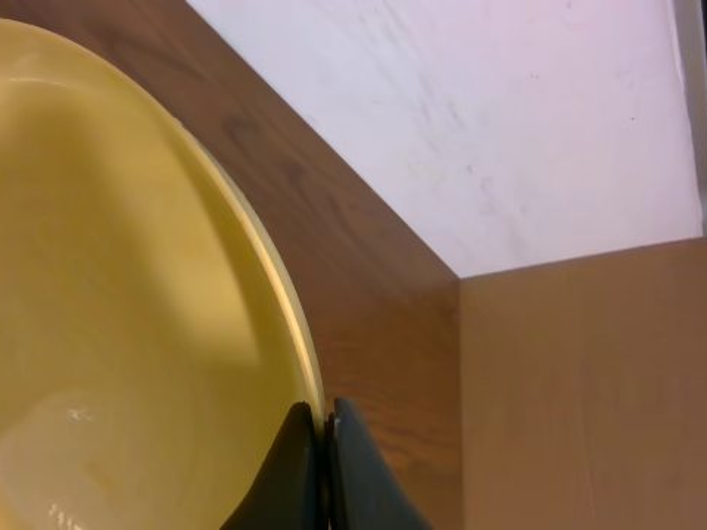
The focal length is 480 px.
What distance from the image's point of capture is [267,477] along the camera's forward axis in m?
0.064

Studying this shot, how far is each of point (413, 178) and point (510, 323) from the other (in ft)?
1.018

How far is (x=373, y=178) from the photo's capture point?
0.662 meters

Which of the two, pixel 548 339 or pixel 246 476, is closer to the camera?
pixel 246 476

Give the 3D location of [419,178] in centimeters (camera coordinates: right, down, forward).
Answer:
(8.7, -11.6, 65.6)

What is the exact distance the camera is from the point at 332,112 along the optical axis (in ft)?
1.839

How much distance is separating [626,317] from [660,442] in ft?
0.566

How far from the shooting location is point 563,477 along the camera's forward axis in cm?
67.1

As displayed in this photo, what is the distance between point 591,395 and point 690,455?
12.2 cm

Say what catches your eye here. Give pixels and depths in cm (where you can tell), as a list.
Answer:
- white wall (505, 118): 55.6 cm
- plain brown panel (609, 383): 69.8 cm
- yellow plate (34, 295)

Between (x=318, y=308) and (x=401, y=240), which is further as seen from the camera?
(x=401, y=240)

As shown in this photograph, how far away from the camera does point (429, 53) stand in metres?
0.485

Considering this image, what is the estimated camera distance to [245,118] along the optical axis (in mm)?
481

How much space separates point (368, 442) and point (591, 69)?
1.730ft

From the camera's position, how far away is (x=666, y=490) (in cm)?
61.7

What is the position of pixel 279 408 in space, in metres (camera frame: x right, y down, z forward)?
(-0.016, 0.031, 0.103)

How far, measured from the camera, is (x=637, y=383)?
0.682 m

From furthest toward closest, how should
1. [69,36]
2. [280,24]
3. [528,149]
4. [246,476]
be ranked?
[528,149] → [280,24] → [69,36] → [246,476]
